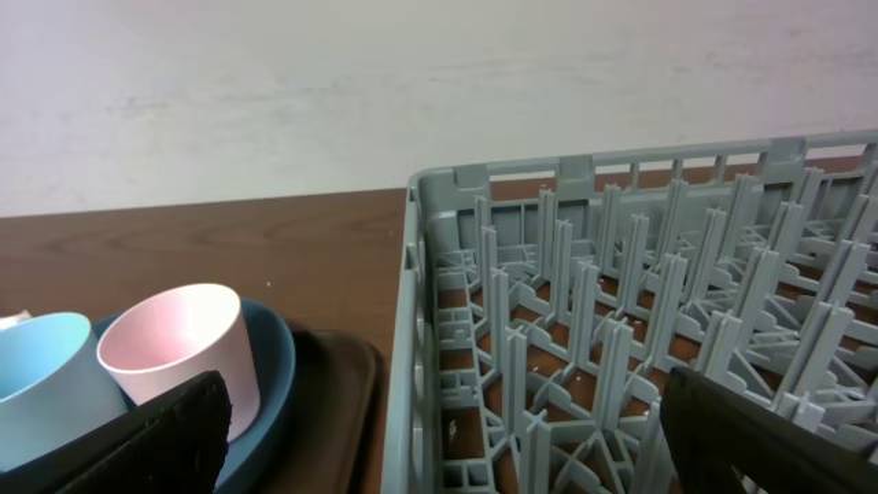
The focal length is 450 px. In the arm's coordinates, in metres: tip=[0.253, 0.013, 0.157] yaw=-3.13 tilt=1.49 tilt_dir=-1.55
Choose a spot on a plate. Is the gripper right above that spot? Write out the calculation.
Plate: at (254, 446)
Spot straight below the gripper: below the picture
Offset right in the picture ≈ -0.107 m
Offset up in the picture ≈ 0.083 m
Picture right, in the arm's axes = (cos(yaw), sin(yaw)) = (cos(-3.13), sin(-3.13)) = (-1.000, -0.012)
Picture up, in the arm's axes = (-sin(yaw), cos(yaw)) = (0.012, -1.000)
Move = offset right × picture right + offset up × picture up = -0.107 × (-1.000, -0.012) + 0.083 × (0.012, -1.000) = (0.108, -0.082) m
Goal = tip + move = (0.253, 0.013) + (0.108, -0.082) = (0.361, -0.069) m
Length of the move = √(0.108² + (-0.082)²) = 0.136 m
Lined up (within 0.02 m)? 0.136 ≥ 0.02, so no
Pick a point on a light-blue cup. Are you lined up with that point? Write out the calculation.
Light-blue cup: at (59, 390)
Spot straight below the gripper: below the picture
Offset right in the picture ≈ -0.205 m
Offset up in the picture ≈ 0.096 m
Picture right, in the arm's axes = (cos(yaw), sin(yaw)) = (cos(-3.13), sin(-3.13)) = (-1.000, -0.012)
Picture up, in the arm's axes = (-sin(yaw), cos(yaw)) = (0.012, -1.000)
Move = offset right × picture right + offset up × picture up = -0.205 × (-1.000, -0.012) + 0.096 × (0.012, -1.000) = (0.206, -0.094) m
Goal = tip + move = (0.253, 0.013) + (0.206, -0.094) = (0.459, -0.081) m
Length of the move = √(0.206² + (-0.094)²) = 0.226 m
Lined up (within 0.02 m)? 0.226 ≥ 0.02, so no
